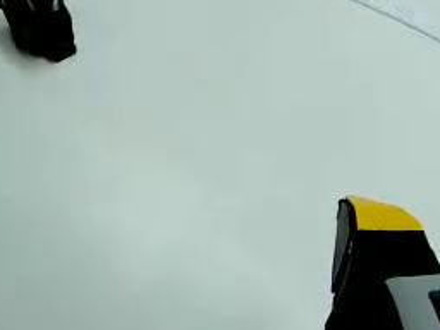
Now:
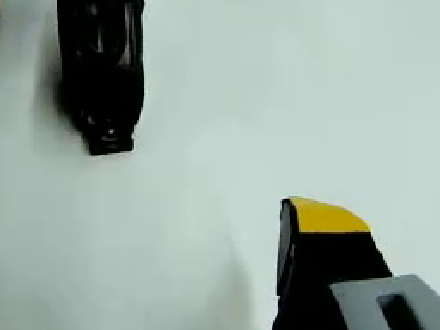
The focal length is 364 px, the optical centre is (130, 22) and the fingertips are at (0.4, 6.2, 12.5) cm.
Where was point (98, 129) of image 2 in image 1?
[54, 46]
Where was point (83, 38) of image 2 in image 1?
[23, 2]
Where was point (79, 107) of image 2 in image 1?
[38, 39]
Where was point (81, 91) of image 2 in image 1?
[37, 27]
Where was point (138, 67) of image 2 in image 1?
[64, 3]
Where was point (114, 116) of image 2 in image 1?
[59, 35]
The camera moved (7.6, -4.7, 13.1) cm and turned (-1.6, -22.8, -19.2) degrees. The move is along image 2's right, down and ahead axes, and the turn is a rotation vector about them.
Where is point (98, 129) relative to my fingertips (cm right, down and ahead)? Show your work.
Same point in image 1: (54, 46)
Lens distortion: small
Without the rotation = (54, 46) rotated by (1.6, 22.8, 19.2) degrees = (196, 34)
Disparity in x = 196 - 98 = 98 px
Pixels from centre = 196 - 130 = 66 px
Depth = (focal length * move right - pixels from centre * move ahead) / disparity = (364 * 7.6 - 66 * 13.1) / 98 = (2766.4 - 864.6) / 98 = 1901.8 / 98 = 19.4 cm
Right of the camera ~ -1.7 cm
Down from the camera ~ 5.9 cm
From the fingertips = (right, down, depth) - fingertips = (-1.7, 5.9, 19.4) - (0.4, 6.2, 12.5) = (-2.1, -0.3, 6.9) cm
Between the fingers? no
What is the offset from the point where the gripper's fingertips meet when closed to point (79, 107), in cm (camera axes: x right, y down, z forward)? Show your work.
Same point in image 1: (38, 39)
Lens distortion: small
Without the rotation = (38, 39) rotated by (1.6, 22.8, 19.2) degrees = (184, 22)
Disparity in x = 184 - 79 = 105 px
Pixels from centre = 184 - 130 = 54 px
Depth = (focal length * move right - pixels from centre * move ahead) / disparity = (364 * 7.6 - 54 * 13.1) / 105 = (2766.4 - 707.4) / 105 = 2059 / 105 = 19.6 cm
Right of the camera = (x - centre x) * depth / focal length = (79 - 130) * 19.6 / 364 = -2.7 cm
Down from the camera = (y - centre y) * depth / focal length = (107 - 22) * 19.6 / 364 = 4.6 cm
From the fingertips = (right, down, depth) - fingertips = (-2.7, 4.6, 19.6) - (0.4, 6.2, 12.5) = (-3.1, -1.6, 7.1) cm
Between the fingers? no
